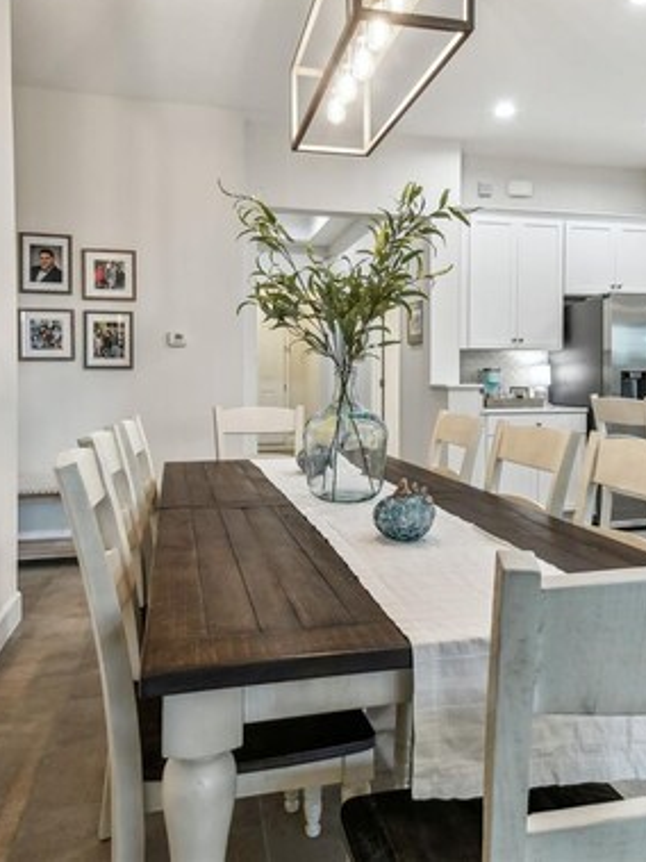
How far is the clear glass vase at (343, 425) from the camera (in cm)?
181.8
